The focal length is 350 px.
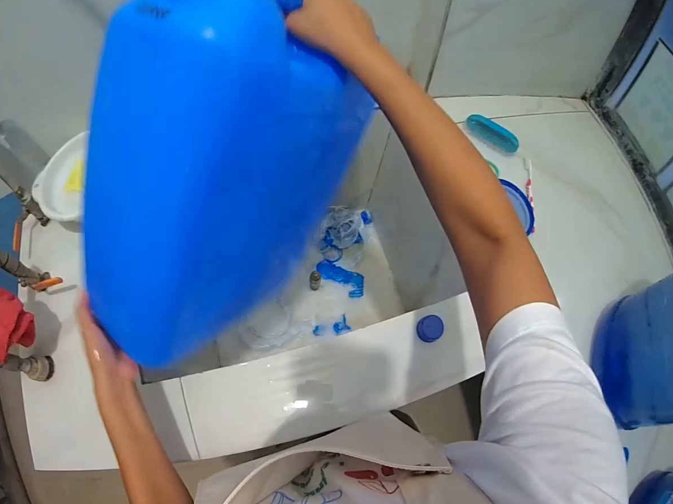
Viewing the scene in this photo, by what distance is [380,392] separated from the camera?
0.47 metres

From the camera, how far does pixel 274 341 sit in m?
0.86

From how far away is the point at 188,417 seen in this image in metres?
0.43

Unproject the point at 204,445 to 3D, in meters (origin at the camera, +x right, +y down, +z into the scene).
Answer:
(-0.177, 0.275, 0.414)

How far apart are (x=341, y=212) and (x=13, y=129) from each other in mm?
856

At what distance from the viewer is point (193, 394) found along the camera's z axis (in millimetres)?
439

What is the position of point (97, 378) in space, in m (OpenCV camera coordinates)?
(-0.261, 0.143, 0.303)

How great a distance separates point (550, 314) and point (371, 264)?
78.7cm

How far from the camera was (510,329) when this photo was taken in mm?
208

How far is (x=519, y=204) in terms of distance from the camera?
0.61 m

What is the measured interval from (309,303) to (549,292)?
2.370 feet

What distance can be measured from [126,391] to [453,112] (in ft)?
2.54

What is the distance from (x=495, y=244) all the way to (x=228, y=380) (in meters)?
0.38

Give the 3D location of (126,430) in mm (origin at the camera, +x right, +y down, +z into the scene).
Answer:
(-225, 200, 298)

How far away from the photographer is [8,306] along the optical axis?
31.9 centimetres

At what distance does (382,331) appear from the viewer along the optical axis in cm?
50.3

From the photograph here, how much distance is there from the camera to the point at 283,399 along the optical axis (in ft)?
1.46
